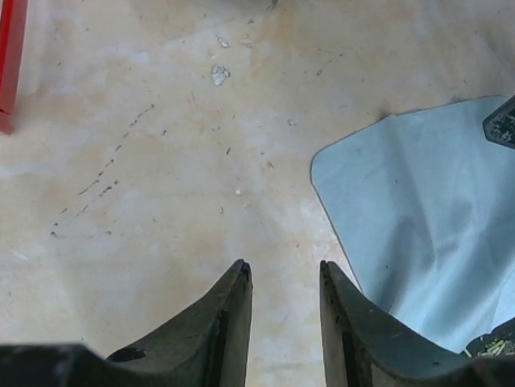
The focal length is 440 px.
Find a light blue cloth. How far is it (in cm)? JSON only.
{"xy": [437, 210], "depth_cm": 22.5}
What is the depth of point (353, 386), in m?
0.070
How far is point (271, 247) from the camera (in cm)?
20.1
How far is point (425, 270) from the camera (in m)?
0.223
